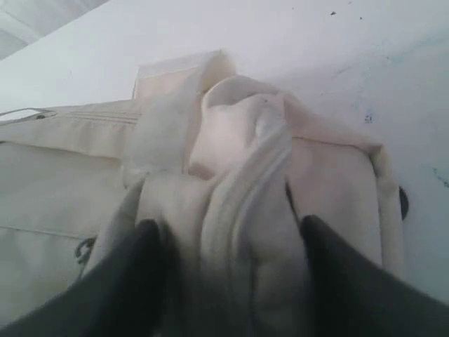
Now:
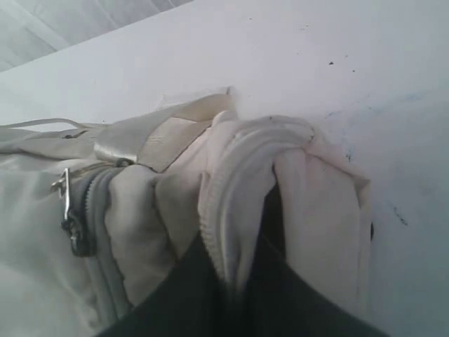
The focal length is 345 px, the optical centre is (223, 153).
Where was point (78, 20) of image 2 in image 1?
[46, 7]
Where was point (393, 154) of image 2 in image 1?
[421, 107]
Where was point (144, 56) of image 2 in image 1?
[120, 35]
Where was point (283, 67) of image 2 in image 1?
[278, 25]
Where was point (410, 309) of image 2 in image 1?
out of view
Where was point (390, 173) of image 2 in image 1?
[421, 129]
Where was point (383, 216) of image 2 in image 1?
[419, 181]
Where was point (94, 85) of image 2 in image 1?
[70, 74]
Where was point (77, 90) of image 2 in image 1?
[53, 83]
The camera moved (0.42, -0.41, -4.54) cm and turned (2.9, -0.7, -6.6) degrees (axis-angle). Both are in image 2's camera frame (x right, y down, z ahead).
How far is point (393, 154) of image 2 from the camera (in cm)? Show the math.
Same point in image 1: (421, 107)
Lens distortion: small
Corrected for the turn = (421, 107) rotated by (-2.9, 0.7, 6.6) degrees = (429, 148)
Disparity in x = 429 - 393 = 36 px
Pixels from centre = 429 - 223 = 206 px
Depth = (focal length * move right - pixels from centre * move ahead) / disparity = (345 * 0.42 - 206 * (-4.54)) / 36 = (144.9 - (-935.24)) / 36 = 1080.14 / 36 = 30.0 cm
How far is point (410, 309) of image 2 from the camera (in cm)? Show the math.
Same point in image 1: out of view, so can't triangulate
Depth by eye ≈ 24.3 cm
